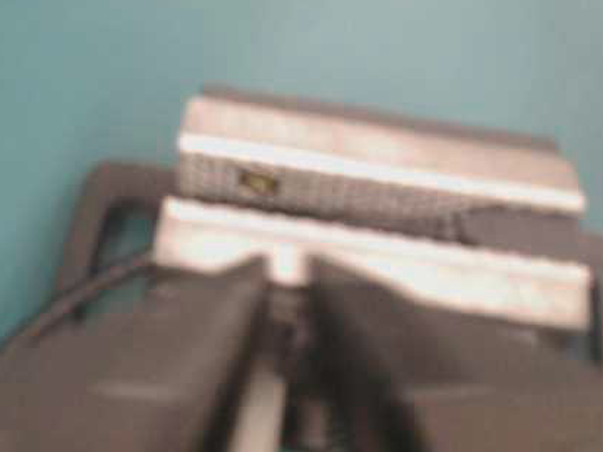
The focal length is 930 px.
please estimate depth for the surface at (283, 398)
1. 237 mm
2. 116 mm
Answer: 1
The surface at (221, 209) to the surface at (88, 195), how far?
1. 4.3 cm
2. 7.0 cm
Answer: 2
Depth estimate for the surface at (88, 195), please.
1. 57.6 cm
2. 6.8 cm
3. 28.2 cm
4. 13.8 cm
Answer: 3
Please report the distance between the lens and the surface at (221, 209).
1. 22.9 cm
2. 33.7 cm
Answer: 1
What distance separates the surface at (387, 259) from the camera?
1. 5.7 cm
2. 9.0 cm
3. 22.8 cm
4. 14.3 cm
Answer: 3
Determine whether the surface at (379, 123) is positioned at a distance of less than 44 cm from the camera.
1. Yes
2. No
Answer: 1
